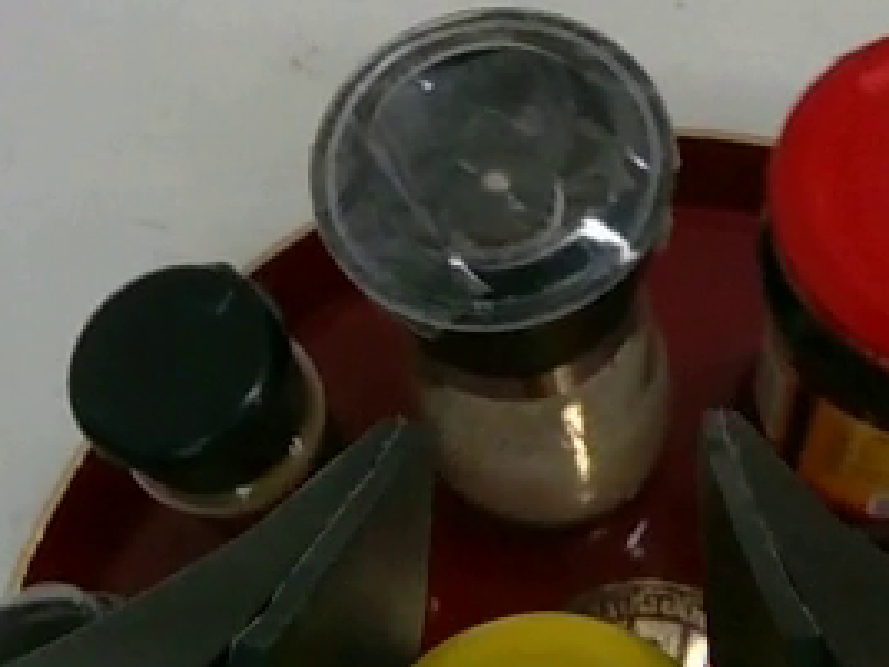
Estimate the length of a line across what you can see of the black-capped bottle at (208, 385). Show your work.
Actual size ≈ 3.8 cm
Opposite edges: (124, 470), (279, 315)
Apparent size = sqrt((279 - 124)^2 + (470 - 315)^2) = 219 px
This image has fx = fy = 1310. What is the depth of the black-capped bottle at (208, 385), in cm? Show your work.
Depth = focal length * actual size / apparent size = 1310 * 3.8 / 219 = 22.7 cm
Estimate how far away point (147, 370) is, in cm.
23.4
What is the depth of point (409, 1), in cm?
40.6
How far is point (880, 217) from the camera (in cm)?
21.0
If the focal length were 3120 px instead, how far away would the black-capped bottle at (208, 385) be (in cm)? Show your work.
Depth = focal length * actual size / apparent size = 3120 * 3.8 / 219 = 54.1 cm
